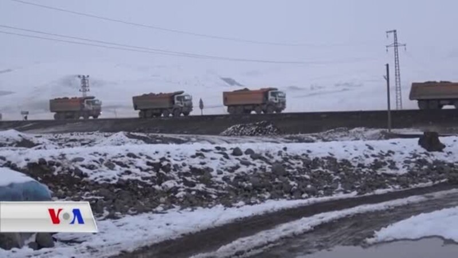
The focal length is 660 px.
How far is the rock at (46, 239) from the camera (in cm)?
1030.5
